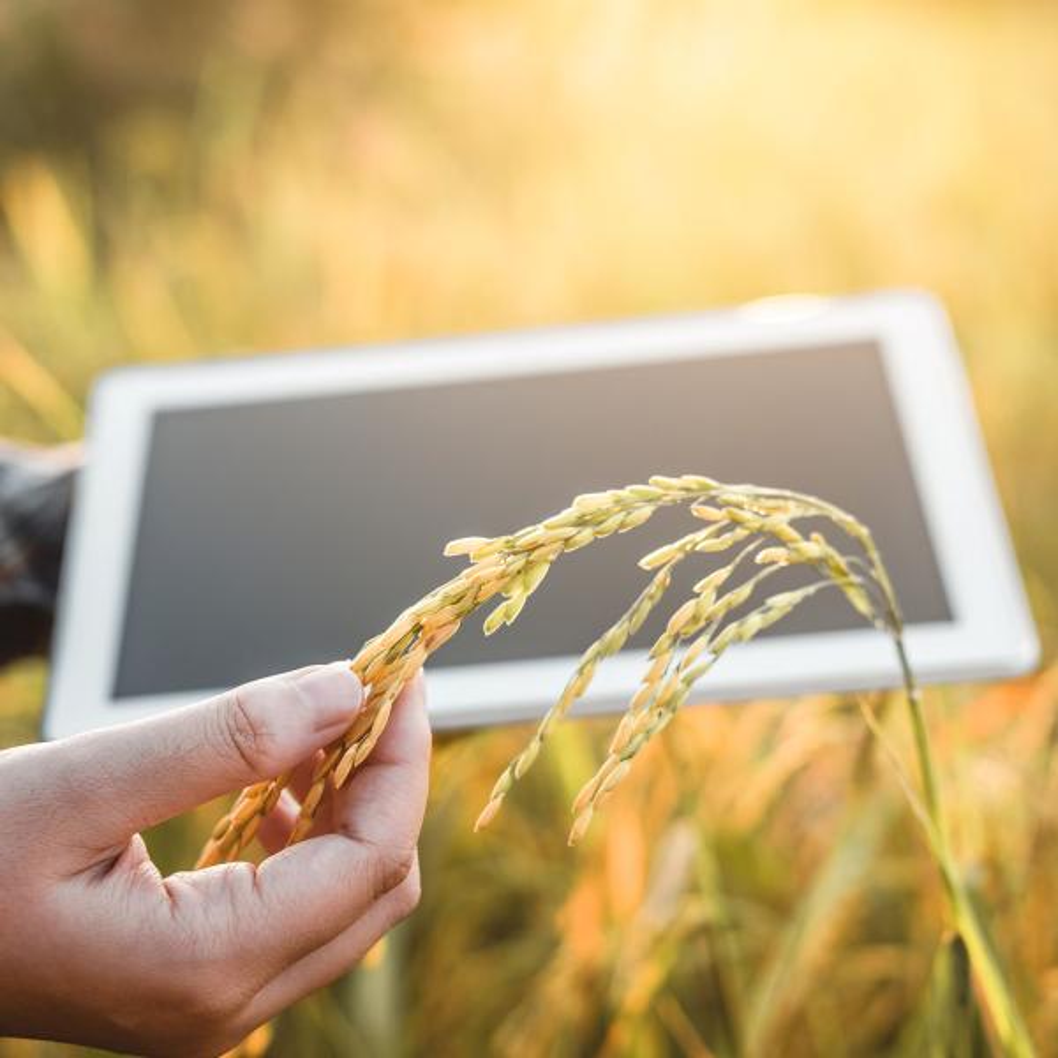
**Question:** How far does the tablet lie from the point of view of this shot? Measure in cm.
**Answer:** 46.4 cm.

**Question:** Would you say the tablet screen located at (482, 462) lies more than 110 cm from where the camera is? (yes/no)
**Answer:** No.

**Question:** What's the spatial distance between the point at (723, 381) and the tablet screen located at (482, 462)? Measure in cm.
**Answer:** 7.1 cm.

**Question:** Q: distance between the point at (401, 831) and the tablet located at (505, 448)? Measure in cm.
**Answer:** 16.0 cm.

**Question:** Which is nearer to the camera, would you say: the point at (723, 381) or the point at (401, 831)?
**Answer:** The point at (401, 831).

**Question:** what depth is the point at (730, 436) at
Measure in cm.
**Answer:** 46.1 cm.

